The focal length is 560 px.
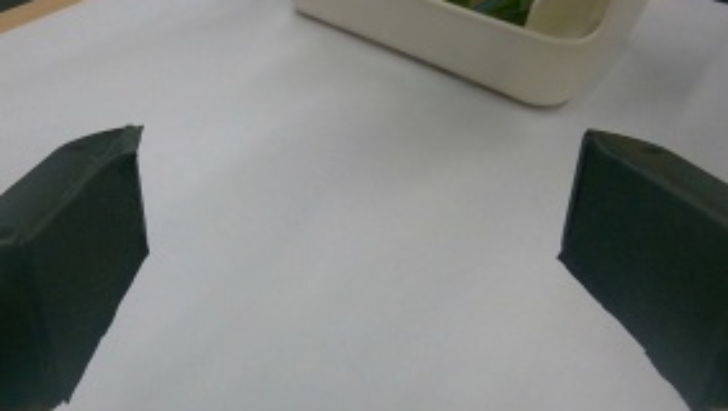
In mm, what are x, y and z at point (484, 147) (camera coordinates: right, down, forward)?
(66, -32, 311)

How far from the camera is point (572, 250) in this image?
0.104m

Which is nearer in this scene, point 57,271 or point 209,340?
point 57,271

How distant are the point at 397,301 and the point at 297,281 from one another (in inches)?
1.71

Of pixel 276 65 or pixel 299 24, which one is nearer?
pixel 276 65

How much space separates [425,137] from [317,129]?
0.200ft

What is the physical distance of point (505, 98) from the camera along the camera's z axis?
34.4 cm

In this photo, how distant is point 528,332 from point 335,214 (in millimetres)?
100

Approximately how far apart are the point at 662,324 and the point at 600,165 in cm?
2.6

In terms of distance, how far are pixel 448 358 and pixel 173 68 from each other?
0.254 meters

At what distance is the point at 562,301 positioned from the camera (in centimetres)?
24.2

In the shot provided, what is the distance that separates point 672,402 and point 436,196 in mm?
128

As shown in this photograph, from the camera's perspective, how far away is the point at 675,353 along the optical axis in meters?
0.084

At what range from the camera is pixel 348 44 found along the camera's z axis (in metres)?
0.383

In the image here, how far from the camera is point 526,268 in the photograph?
0.254 meters

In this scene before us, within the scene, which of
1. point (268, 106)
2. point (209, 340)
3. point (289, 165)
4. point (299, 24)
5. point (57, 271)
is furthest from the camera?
point (299, 24)

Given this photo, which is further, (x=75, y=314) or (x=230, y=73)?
(x=230, y=73)

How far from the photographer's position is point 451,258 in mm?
255

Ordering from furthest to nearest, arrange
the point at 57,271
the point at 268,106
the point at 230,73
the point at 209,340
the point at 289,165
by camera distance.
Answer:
the point at 230,73, the point at 268,106, the point at 289,165, the point at 209,340, the point at 57,271

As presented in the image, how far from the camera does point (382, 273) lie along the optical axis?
0.246m

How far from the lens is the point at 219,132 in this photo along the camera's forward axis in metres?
0.309

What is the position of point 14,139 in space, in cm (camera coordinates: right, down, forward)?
(-19.5, -3.6, 29.3)

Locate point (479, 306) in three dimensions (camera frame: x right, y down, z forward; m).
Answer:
(0.047, 0.042, 0.237)
